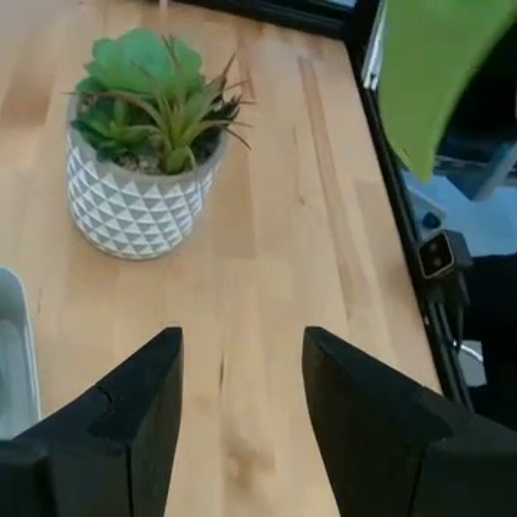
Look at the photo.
[INFO] tool tip to the green plant located at <157, 114> along axis: 25.0 centimetres.
[INFO] the green plant located at <157, 114> left or right of hand: Left.
